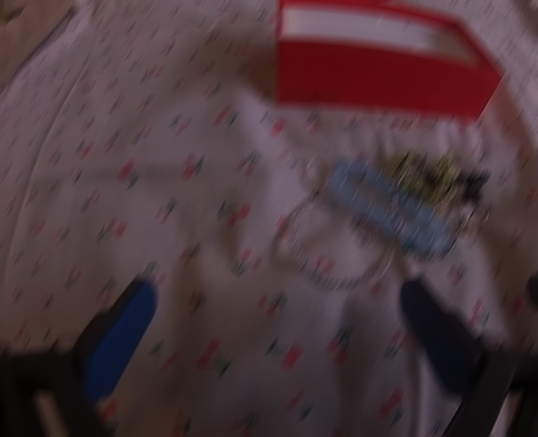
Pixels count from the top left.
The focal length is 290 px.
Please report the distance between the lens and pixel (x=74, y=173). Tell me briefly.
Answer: Close to 18.2 cm.
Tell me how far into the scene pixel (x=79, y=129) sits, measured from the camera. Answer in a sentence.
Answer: Its depth is about 20.5 cm.
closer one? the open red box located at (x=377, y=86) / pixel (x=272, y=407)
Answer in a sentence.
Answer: That would be pixel (x=272, y=407).
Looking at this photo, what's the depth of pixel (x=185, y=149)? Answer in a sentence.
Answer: That's 18.2 cm.
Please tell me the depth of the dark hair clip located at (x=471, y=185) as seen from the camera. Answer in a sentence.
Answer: I'd estimate 16.1 cm.
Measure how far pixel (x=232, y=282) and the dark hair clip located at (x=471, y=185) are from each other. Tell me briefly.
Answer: About 16.6 cm.
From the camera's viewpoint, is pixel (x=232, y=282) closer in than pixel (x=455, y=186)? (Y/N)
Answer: Y.
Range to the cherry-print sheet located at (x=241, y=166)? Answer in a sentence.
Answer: The camera is 17.5 cm from the cherry-print sheet located at (x=241, y=166).
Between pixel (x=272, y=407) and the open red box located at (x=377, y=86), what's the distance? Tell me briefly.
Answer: approx 21.0 cm
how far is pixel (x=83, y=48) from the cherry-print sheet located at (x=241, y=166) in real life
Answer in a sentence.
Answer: That's roughly 31.4 cm.
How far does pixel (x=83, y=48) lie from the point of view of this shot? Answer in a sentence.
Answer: It's about 27.4 cm away.
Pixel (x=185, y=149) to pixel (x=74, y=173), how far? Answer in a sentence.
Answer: The distance is about 9.4 cm.
